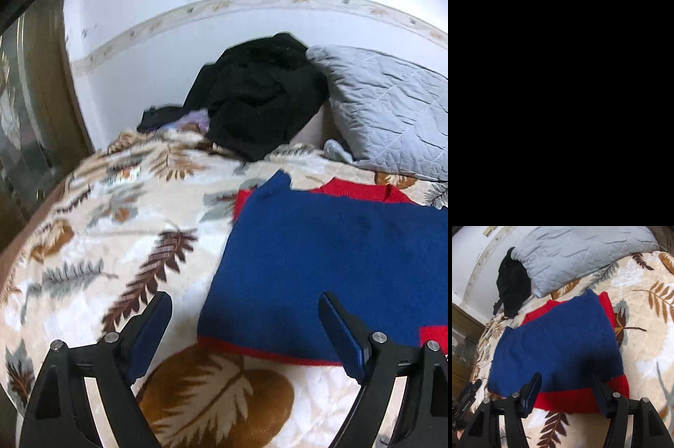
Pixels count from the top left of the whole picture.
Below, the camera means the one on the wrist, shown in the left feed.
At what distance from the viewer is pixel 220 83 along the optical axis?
0.519m

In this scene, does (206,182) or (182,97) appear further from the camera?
(182,97)

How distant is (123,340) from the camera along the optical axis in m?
0.070

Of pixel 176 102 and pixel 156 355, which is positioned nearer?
pixel 156 355

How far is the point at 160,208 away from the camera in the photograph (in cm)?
35.4

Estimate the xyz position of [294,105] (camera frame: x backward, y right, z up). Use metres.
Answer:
(-0.435, 0.164, 0.290)

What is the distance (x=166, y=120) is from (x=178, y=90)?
0.225m

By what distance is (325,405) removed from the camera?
0.110 m

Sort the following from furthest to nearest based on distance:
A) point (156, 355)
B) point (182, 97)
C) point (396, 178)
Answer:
1. point (182, 97)
2. point (396, 178)
3. point (156, 355)

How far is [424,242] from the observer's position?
0.175m

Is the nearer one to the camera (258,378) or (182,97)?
(258,378)

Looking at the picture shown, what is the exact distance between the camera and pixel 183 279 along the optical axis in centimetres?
23.4

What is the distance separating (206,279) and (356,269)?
161mm

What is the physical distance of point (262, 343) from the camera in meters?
0.149

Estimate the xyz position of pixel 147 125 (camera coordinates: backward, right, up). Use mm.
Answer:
(-733, -307, 389)

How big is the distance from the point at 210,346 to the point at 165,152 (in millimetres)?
470

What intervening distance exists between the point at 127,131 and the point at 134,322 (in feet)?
2.264

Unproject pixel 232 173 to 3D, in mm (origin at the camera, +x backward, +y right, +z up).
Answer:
(-423, 16, 103)

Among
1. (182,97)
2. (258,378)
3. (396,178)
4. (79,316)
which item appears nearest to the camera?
(258,378)

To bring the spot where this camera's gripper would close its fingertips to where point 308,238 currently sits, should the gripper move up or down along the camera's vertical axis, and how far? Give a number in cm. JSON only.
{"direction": "up", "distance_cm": 2.8}

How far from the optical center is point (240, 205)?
288 millimetres

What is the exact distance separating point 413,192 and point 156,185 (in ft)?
1.723

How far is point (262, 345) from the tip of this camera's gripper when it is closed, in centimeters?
6.1

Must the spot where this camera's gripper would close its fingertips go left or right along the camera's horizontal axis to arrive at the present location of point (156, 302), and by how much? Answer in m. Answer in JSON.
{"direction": "left", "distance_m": 0.047}

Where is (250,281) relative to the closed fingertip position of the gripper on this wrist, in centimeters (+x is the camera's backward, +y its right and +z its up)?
(-6.3, 1.2, -1.0)

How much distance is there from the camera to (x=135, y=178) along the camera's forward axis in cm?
44.9

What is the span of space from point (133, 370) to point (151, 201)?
13.55 inches
